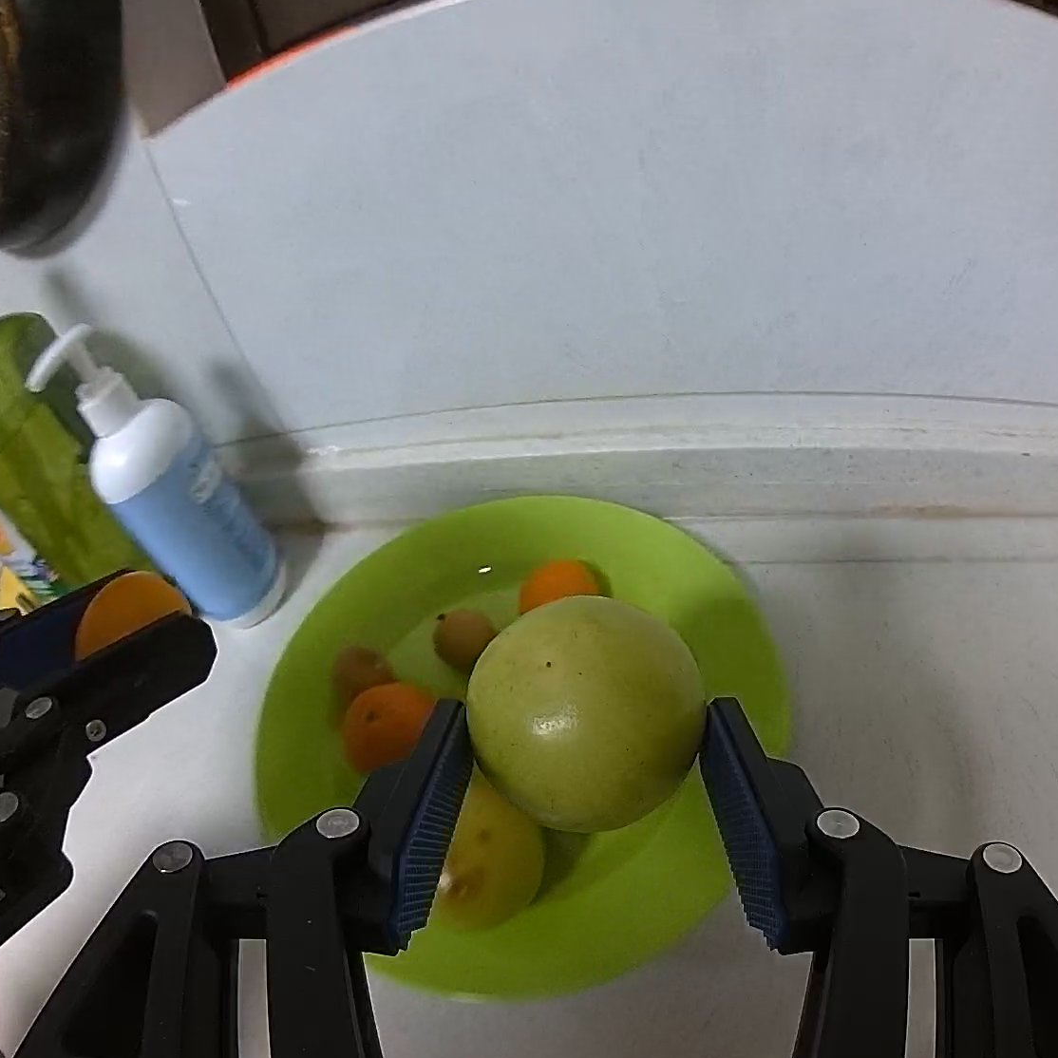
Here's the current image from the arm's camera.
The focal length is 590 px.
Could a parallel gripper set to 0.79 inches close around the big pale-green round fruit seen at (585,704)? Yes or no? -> no
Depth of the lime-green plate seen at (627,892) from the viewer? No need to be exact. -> 7 inches
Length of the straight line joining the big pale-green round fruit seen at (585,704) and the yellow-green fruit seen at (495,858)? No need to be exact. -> 3 inches
